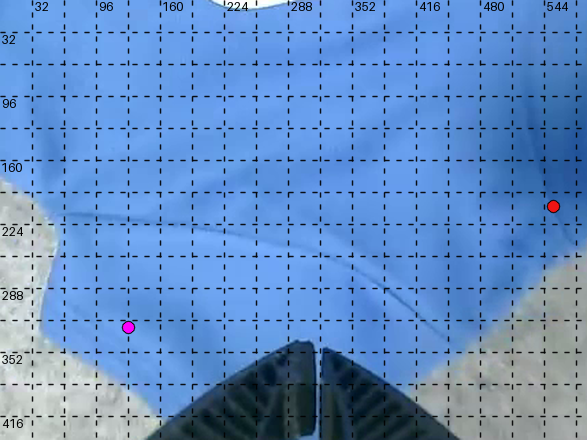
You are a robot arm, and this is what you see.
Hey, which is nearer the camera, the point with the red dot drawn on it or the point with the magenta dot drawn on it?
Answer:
The point with the red dot drawn on it.
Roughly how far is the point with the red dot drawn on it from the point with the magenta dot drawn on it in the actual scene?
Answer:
15.6 centimetres.
